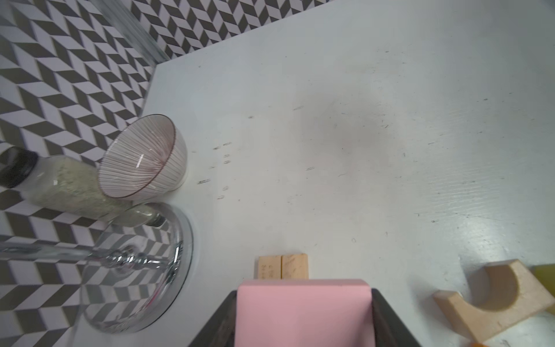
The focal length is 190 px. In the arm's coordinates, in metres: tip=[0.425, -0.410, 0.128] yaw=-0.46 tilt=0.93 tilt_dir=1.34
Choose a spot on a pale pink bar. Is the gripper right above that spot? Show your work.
Pale pink bar: pixel (290, 312)
Going straight down, the gripper lands at: (297, 302)
Error right in the image ≈ 0.004 m
Error up in the image ≈ -0.002 m
Image right, in the arm's axes = (cos(yaw), sin(yaw)) = (cos(-0.46), sin(-0.46)) = (0.896, -0.444)
Image up, in the arm's axes = (-sin(yaw), cos(yaw)) = (0.444, 0.896)
Move = error right × image right + error up × image up = 0.004 × (0.896, -0.444) + (-0.002) × (0.444, 0.896) = (0.003, -0.004) m
Goal = tip + move = (0.425, -0.410) + (0.003, -0.004) = (0.428, -0.414) m
Distance to move = √(0.003² + (-0.004)²) = 0.005 m
Lined up (within 0.02 m)? 0.005 < 0.02, so yes
